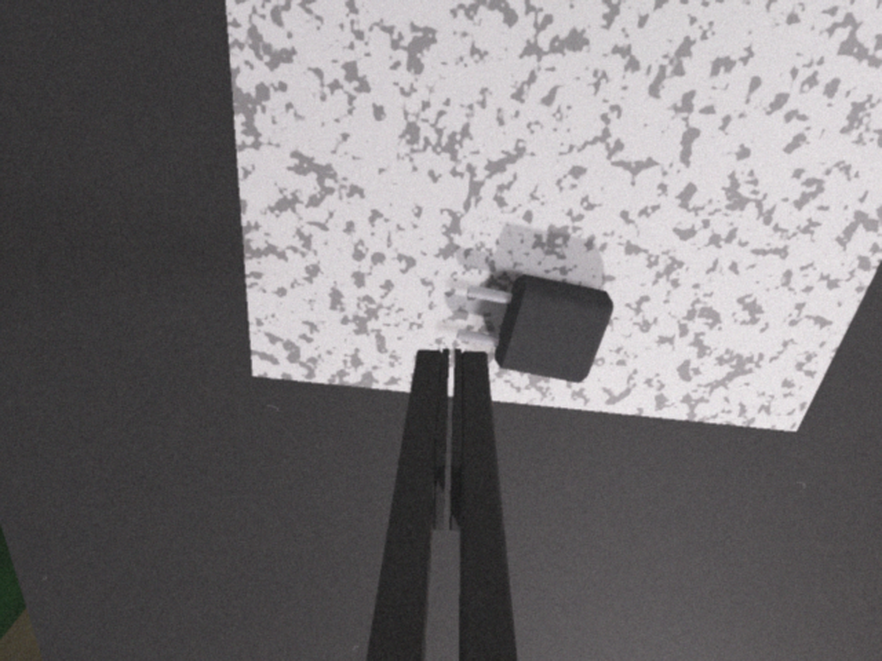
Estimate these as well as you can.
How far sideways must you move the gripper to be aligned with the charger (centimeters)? 3.5 cm right
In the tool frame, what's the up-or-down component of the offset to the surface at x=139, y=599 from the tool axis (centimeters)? 20.1 cm down
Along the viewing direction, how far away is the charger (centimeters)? Around 20.1 cm
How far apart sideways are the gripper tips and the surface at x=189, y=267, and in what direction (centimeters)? 10.4 cm left
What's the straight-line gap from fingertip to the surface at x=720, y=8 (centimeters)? Around 14.3 cm
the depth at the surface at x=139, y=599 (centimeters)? Around 30.4 cm
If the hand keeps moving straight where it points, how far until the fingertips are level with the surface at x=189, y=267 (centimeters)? Around 8.5 cm
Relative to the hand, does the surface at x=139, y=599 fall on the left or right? Left
